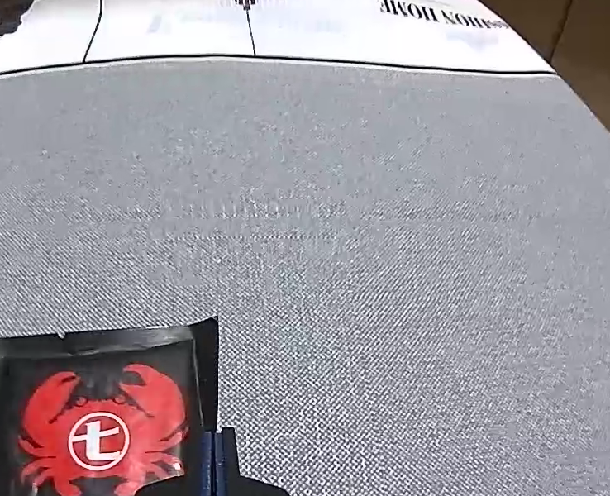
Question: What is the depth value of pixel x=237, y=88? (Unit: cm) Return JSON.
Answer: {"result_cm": 24.8}

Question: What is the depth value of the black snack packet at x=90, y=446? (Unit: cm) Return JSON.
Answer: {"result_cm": 12.2}

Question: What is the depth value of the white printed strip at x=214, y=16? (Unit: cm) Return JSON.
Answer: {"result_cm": 30.1}

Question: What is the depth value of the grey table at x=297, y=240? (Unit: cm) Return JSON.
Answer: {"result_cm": 18.4}

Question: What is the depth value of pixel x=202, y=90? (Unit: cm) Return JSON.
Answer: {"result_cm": 24.4}

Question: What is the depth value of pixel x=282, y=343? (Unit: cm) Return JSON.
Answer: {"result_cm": 15.5}

